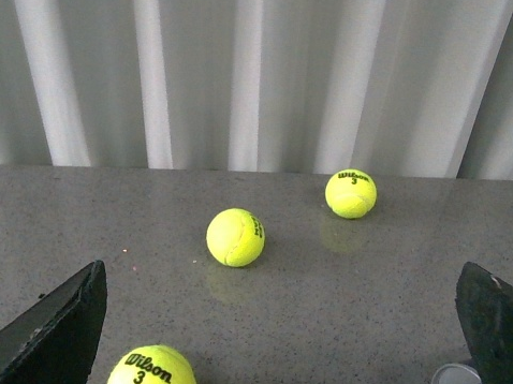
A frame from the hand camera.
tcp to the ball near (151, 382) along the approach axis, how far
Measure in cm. About 12.2 centimeters
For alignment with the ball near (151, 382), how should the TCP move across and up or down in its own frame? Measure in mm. Left by 72 millimeters; down by 208 millimeters
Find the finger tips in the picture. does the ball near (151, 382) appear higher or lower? Lower
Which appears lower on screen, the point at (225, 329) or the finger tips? The point at (225, 329)
